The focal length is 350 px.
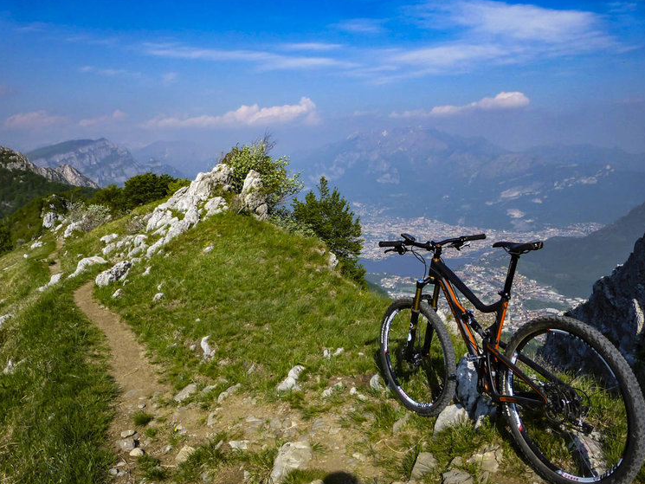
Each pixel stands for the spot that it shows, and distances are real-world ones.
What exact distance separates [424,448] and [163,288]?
12.1m

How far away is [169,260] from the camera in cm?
1638

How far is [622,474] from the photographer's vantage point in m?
3.25

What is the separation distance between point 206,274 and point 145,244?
6.63 meters

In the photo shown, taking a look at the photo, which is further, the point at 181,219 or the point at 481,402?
the point at 181,219

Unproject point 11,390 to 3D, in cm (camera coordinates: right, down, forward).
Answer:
(-771, 368, 863)

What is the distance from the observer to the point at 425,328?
623cm

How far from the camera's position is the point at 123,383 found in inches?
351

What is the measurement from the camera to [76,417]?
6993 millimetres

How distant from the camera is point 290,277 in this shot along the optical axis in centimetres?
1365

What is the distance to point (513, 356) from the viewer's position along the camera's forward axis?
4.31 m

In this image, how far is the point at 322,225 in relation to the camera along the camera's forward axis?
5086 centimetres

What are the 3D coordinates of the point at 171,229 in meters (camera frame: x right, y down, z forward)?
(-8.16, -0.69, 18.93)

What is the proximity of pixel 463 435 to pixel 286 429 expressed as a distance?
10.0 ft

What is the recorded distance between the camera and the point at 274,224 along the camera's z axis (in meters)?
20.4

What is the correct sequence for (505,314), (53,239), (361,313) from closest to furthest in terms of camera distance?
1. (505,314)
2. (361,313)
3. (53,239)

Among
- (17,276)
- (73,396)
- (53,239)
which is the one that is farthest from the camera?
(53,239)

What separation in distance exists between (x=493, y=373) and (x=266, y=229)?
47.8 ft

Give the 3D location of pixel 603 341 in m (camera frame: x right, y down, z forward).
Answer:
(2.81, 1.00, 3.43)

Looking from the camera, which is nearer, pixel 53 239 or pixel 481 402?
pixel 481 402

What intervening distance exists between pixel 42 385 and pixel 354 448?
8.04 metres

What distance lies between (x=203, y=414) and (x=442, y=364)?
16.4ft

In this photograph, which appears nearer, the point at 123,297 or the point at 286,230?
the point at 123,297
